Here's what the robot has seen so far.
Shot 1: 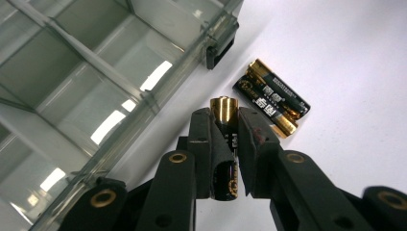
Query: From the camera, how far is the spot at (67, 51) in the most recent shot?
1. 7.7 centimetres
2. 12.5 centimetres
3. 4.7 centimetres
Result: 2
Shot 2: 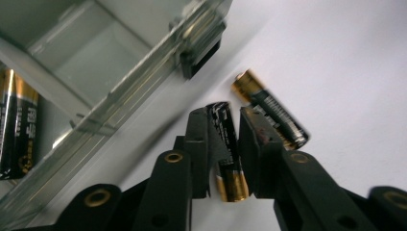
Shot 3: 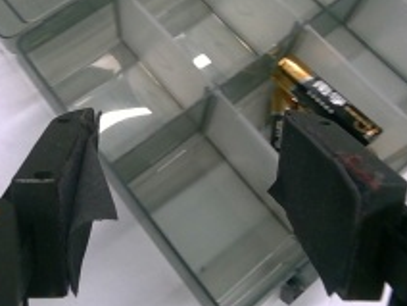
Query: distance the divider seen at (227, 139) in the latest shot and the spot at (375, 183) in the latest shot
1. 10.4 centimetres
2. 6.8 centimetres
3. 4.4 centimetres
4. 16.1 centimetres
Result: 1
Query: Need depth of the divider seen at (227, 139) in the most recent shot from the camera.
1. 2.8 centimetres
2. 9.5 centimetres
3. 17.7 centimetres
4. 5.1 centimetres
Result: 3
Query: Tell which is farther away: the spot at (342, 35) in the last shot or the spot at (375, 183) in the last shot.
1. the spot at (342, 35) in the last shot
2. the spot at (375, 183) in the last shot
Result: 1
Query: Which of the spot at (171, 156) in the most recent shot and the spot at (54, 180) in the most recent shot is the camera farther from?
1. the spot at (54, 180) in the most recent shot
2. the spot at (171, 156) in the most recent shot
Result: 2
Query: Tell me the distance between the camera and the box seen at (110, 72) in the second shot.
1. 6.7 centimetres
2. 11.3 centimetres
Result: 2
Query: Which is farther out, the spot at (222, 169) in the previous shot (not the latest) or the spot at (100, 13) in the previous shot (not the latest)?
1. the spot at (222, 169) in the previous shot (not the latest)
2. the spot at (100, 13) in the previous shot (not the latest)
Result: 2
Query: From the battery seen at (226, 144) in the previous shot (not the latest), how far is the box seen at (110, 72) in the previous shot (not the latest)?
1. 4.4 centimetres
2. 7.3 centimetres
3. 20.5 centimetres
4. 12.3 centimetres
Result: 2
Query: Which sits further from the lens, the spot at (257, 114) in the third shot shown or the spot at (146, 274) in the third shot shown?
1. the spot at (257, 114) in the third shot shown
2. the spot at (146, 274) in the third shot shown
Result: 1
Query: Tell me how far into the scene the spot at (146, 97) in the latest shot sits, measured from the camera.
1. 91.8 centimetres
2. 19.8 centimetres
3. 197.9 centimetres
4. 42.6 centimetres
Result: 2
